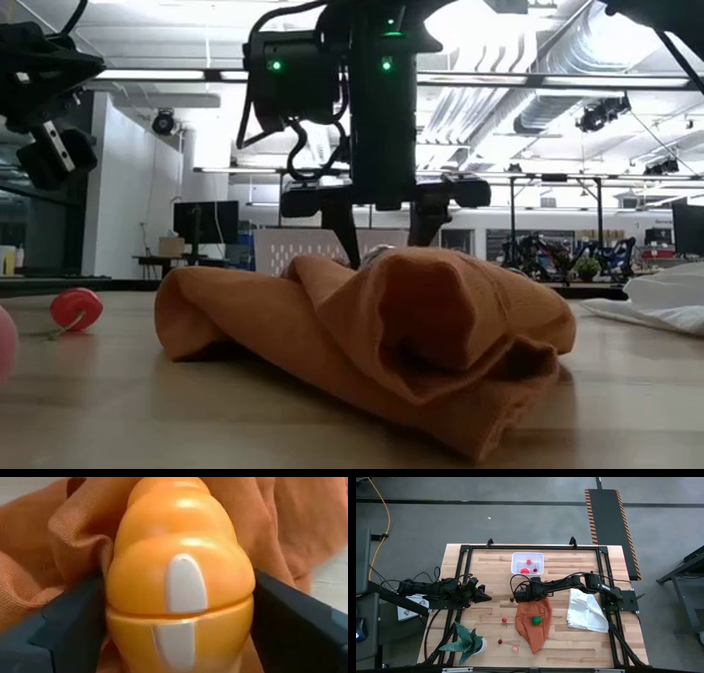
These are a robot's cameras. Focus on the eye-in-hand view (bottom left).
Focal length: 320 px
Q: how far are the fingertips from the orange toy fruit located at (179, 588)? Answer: 3.2 cm
